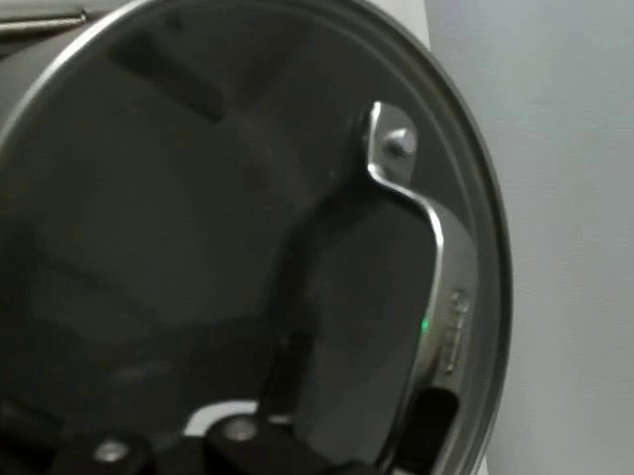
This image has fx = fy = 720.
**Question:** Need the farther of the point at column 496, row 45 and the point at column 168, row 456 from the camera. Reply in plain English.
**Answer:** I'd go with the point at column 496, row 45.

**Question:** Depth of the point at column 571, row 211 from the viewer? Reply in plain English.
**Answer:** The camera is 37.7 cm from the point at column 571, row 211.

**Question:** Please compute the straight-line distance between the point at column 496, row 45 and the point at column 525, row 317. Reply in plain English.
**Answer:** approx 15.5 cm

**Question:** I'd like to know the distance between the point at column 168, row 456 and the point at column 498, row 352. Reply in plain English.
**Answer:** About 13.1 cm, straight-line.

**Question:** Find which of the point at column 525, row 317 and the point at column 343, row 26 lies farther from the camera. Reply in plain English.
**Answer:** The point at column 525, row 317 is the farther one.

